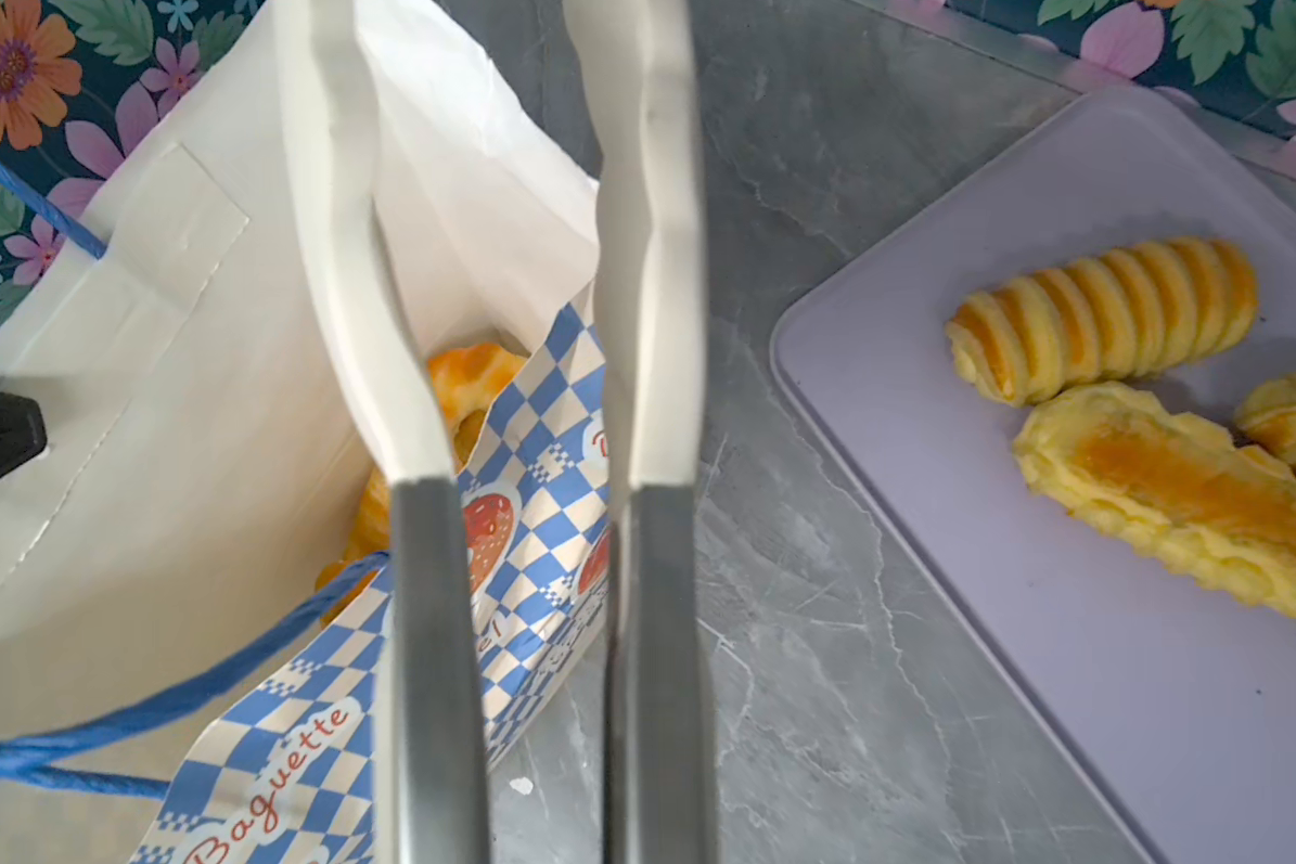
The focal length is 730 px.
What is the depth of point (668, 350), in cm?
7.8
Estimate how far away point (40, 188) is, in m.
0.577
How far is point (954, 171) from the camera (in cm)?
45.3
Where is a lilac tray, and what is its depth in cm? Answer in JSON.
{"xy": [1294, 802], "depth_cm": 35.1}
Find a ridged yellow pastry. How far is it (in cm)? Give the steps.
Pixel: (1142, 468)
Endpoints: (1159, 559), (1228, 432)
Size in the image = √((1228 − 1159)² + (559 − 432)²) = 145 px
Physical size ≈ 6.7 cm
Depth = focal length × physical size ÷ size in the image = 730 × 6.7 ÷ 145 = 33.7 cm
